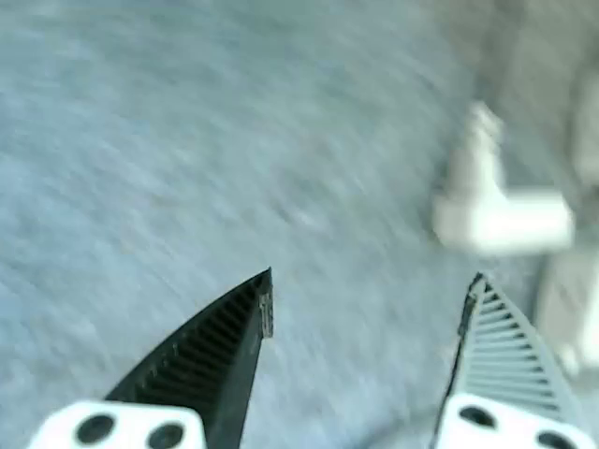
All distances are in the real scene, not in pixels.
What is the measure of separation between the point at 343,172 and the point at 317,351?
80 millimetres

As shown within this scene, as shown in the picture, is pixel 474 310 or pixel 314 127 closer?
pixel 474 310

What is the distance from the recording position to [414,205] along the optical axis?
7.51 inches

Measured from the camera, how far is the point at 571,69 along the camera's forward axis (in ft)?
0.66

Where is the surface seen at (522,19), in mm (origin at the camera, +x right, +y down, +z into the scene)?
(101, -93, 192)

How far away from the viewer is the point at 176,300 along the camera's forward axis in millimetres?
173

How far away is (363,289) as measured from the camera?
19.0cm

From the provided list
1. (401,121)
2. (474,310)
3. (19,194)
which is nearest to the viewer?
(474,310)

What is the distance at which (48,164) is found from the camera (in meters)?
0.16

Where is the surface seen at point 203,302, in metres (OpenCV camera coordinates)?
(-0.040, 0.032, 0.175)

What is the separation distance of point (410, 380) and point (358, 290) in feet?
0.17

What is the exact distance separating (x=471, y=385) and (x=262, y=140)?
0.12m

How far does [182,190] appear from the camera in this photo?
167mm

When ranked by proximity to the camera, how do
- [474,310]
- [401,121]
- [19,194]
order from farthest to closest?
[401,121] → [19,194] → [474,310]

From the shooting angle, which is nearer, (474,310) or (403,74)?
(474,310)

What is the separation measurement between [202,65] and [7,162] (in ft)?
0.26

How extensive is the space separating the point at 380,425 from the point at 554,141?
159mm

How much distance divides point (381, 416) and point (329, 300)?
2.51 inches

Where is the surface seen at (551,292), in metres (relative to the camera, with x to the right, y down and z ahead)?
(0.125, 0.033, 0.210)

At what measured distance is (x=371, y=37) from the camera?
6.96 inches

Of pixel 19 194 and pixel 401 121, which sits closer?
pixel 19 194

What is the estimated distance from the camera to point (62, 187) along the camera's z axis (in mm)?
158

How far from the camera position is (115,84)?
0.516 ft
